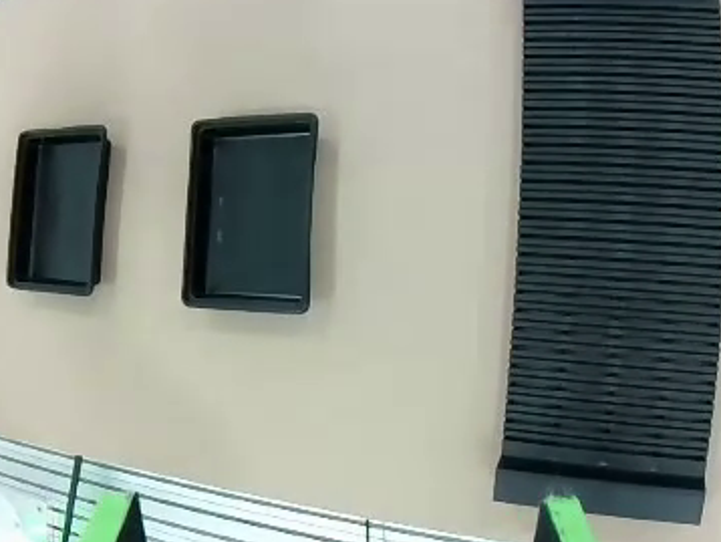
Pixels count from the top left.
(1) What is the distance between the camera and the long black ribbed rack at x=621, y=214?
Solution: 0.577 meters
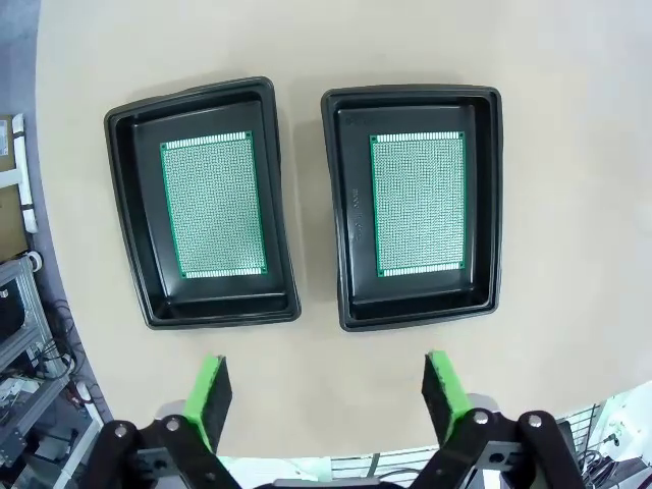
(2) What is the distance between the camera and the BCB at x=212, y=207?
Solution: 0.295 meters
